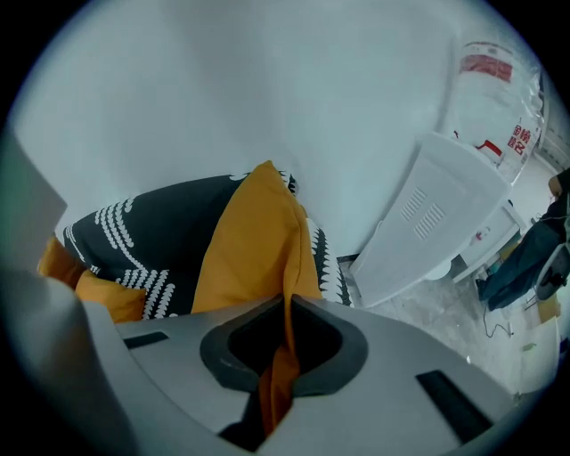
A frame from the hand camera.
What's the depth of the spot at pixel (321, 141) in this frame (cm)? 30 cm
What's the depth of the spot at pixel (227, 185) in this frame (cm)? 33 cm
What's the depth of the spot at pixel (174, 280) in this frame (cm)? 41 cm
